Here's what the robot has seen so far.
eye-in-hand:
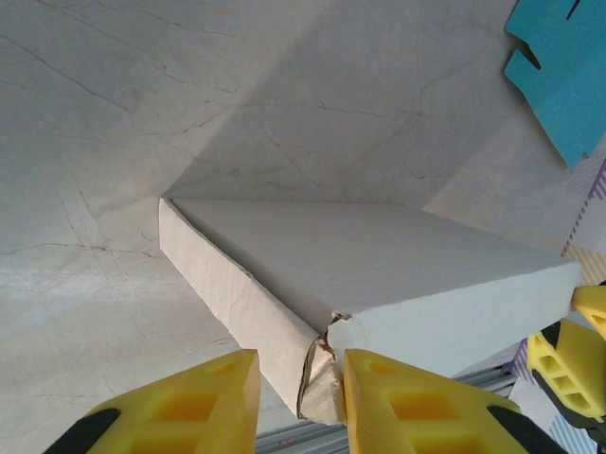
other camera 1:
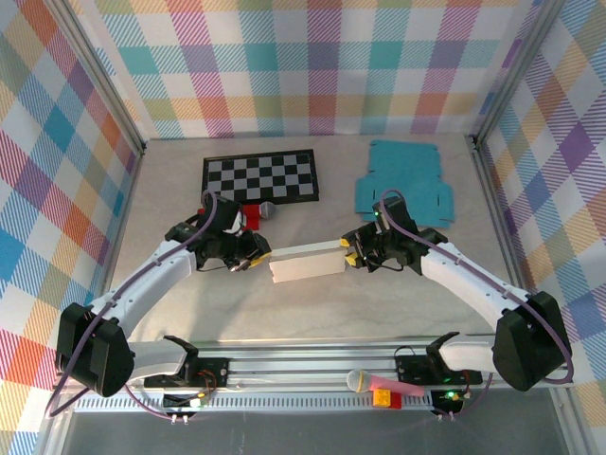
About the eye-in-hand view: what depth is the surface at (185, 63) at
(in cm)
17.5 centimetres
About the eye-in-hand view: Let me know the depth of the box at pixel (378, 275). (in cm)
12.9 centimetres
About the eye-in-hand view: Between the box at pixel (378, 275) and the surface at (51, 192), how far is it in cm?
14.2 centimetres
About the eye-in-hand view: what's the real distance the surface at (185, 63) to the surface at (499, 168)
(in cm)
33.9 centimetres
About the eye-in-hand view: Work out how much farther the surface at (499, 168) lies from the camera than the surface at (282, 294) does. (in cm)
27.5 centimetres
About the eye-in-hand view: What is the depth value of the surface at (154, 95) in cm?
17.1 centimetres
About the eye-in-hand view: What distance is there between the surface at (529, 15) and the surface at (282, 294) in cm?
34.8 centimetres
